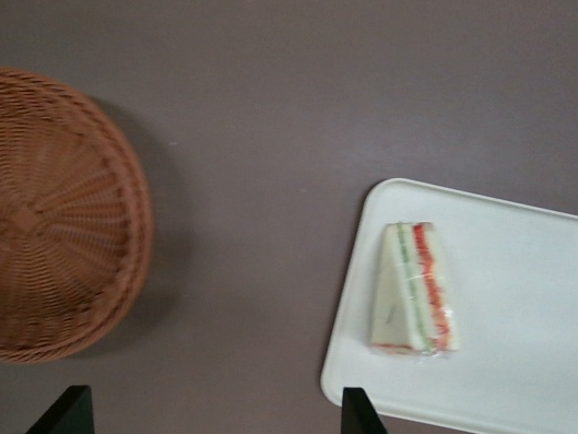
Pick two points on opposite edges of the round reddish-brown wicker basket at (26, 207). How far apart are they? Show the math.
Real size: about 28.7 cm
Edges: (26, 72), (26, 362)
Size in pixels = 362 - 72 = 290 px
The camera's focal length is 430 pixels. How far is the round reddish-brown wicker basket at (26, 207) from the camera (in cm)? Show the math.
Depth = focal length * real size / size in pixels = 430 * 28.7 / 290 = 42.6 cm
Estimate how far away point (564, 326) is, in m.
0.48
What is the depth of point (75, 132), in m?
0.44
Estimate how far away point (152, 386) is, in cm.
49.9
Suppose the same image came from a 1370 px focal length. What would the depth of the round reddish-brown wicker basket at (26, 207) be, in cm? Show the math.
Depth = focal length * real size / size in pixels = 1370 * 28.7 / 290 = 135.6 cm
